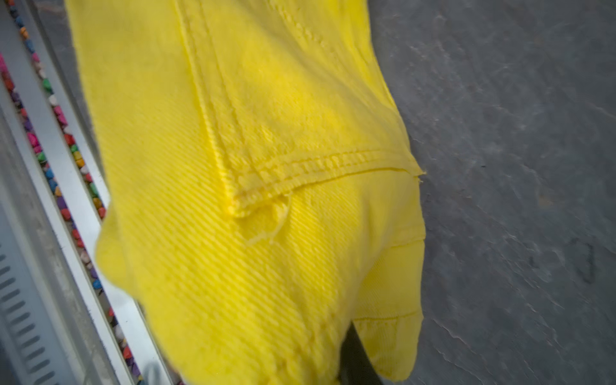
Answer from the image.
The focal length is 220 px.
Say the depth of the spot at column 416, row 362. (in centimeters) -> 21.7 cm.
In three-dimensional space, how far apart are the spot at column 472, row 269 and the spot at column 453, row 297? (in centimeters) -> 3.5 cm.
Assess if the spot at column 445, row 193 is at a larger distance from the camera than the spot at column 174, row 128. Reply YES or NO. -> YES.
